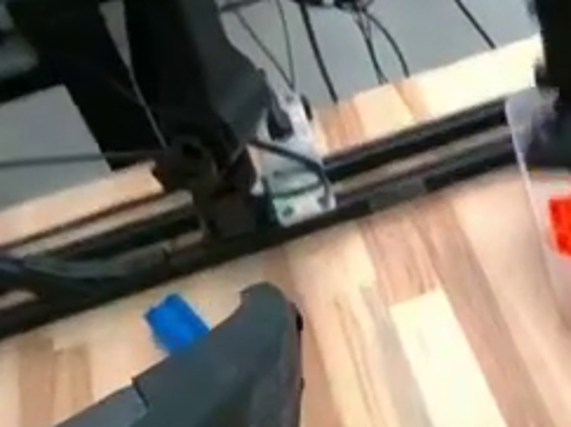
The camera is separated from the spot at 398,348 by 21.7 in.
The spot at 464,78 lies at roughly 30.3 in from the camera.
Looking at the spot at 224,367 and the spot at 374,118, the camera sits closer to the spot at 224,367.
The camera sees the spot at 193,331 at a depth of 23.6 in.
The range from the camera to the spot at 144,191 is 30.0 in.
The spot at 306,346 has a depth from the camera of 22.8 in.
The direct distance between the spot at 306,346 and the spot at 464,78 works out to 13.7 in.
